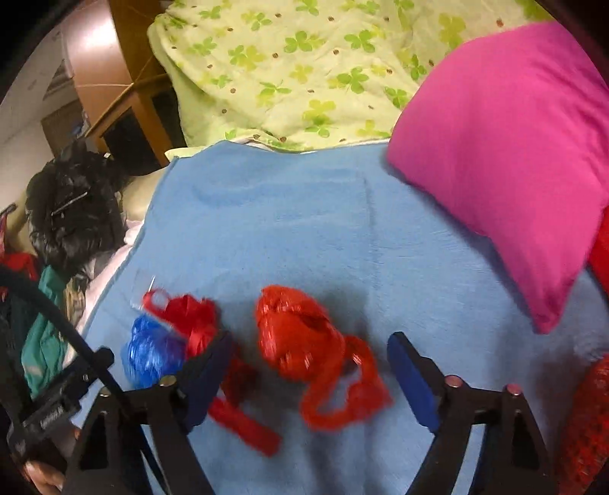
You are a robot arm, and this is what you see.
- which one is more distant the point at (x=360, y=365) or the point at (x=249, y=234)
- Of the two, the point at (x=360, y=365) and the point at (x=249, y=234), the farther is the point at (x=249, y=234).
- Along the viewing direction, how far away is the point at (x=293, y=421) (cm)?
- The point at (x=293, y=421) sits 15.0 centimetres from the camera.
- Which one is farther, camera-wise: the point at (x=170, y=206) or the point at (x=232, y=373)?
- Of the point at (x=170, y=206) and the point at (x=232, y=373), the camera is farther from the point at (x=170, y=206).
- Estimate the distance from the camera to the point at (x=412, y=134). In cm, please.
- Looking through the camera, the point at (x=412, y=134) is about 25.9 centimetres away.
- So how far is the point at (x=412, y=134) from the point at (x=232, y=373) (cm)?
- Going straight from the point at (x=412, y=134) to the point at (x=232, y=373) covers 34.6 centimetres.
